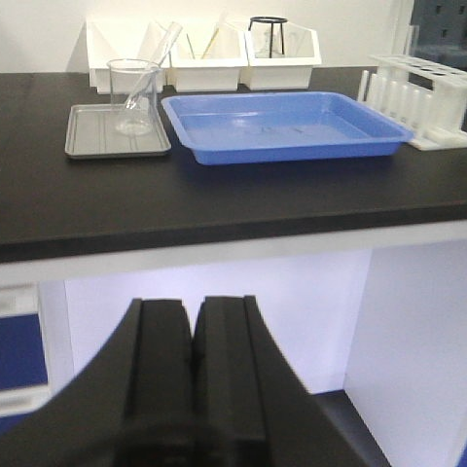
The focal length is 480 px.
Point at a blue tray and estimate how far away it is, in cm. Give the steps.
Location: (258, 126)
Opposite edges: (175, 130), (397, 124)
Size in the image = √((397 − 175)² + (130 − 124)²) = 222 px
True size ≈ 32.7 cm
Depth = focal length × true size / size in the image = 480 × 32.7 / 222 = 70.7 cm
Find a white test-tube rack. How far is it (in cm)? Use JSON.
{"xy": [431, 111], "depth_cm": 72.2}
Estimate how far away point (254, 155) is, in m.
0.632
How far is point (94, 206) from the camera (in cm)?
52.8
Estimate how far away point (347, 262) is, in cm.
106.4
